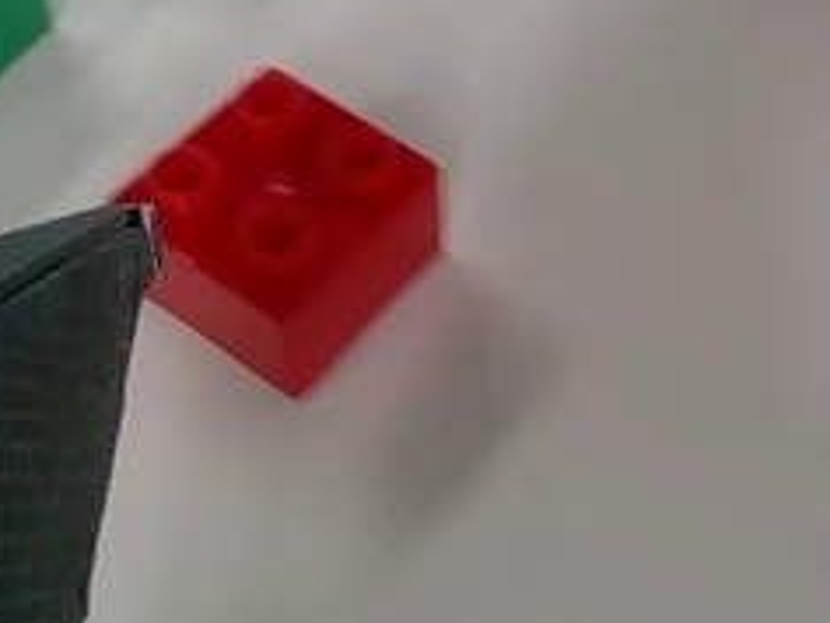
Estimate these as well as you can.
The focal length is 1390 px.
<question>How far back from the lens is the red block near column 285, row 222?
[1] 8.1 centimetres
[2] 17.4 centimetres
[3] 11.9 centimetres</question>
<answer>2</answer>
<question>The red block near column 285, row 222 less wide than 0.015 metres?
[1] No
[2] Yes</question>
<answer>1</answer>
